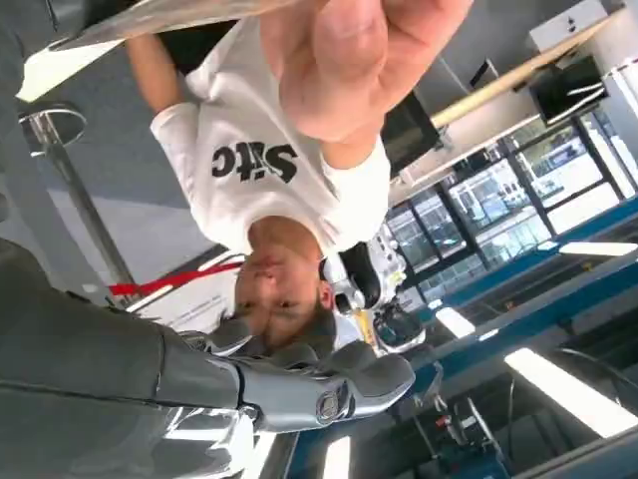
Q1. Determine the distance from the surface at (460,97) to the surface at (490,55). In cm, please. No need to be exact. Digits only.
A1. 30

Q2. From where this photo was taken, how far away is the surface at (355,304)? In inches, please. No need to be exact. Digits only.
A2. 76

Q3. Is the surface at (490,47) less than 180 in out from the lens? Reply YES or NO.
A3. YES

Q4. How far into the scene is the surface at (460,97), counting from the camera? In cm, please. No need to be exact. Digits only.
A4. 265

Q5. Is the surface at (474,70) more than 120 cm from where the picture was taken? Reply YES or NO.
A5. YES

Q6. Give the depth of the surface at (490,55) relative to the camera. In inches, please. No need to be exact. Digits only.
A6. 103

